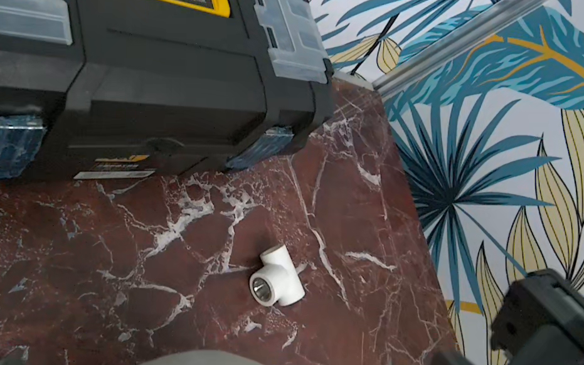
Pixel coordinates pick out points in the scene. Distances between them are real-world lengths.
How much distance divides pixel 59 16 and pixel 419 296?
70.6cm

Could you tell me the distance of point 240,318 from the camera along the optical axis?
501 millimetres

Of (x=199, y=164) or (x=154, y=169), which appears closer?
(x=154, y=169)

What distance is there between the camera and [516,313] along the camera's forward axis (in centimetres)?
25.4

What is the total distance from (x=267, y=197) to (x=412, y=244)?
0.351 m

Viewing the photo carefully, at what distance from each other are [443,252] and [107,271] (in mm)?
693

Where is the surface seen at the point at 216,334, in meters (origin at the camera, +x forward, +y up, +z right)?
(0.470, -0.152, -0.086)

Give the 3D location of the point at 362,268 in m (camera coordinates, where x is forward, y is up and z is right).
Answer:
(0.701, -0.120, 0.103)

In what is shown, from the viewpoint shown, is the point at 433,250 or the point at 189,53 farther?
the point at 433,250

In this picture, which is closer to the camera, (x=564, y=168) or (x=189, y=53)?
(x=189, y=53)

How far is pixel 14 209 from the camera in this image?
35.3 centimetres

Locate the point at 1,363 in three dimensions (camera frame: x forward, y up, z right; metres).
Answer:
(0.085, -0.036, -0.062)

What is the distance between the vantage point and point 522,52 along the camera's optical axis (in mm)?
824

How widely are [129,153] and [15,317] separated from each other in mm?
157

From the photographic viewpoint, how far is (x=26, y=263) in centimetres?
34.9

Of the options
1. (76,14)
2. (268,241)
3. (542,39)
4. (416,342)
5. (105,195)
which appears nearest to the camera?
(76,14)

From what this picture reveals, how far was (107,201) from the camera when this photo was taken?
1.382 feet

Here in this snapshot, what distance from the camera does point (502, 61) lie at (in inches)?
33.30

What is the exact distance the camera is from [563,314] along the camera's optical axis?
23.5 centimetres

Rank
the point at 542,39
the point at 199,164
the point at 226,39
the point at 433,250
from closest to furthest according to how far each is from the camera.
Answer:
the point at 226,39 < the point at 199,164 < the point at 542,39 < the point at 433,250

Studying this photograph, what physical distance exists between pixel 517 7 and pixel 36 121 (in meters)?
0.848

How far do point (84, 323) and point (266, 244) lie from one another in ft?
0.823

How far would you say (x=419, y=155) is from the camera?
0.953m
